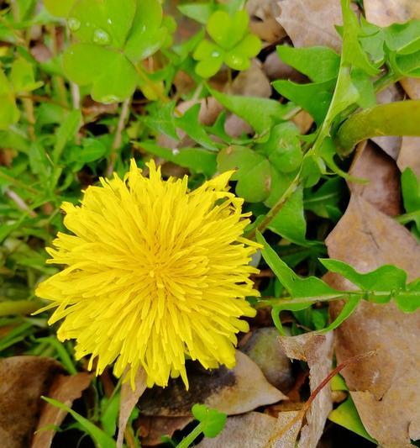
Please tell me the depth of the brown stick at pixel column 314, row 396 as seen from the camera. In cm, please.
Approx. 13.4 centimeters

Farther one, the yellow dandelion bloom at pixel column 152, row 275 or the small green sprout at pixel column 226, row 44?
The small green sprout

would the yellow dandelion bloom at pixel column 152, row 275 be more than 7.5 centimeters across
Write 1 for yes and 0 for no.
0

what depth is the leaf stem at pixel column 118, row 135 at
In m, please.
Approx. 0.163 meters

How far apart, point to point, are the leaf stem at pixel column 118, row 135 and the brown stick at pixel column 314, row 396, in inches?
Approx. 2.6 inches

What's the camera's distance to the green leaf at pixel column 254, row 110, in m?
Approx. 0.152 meters

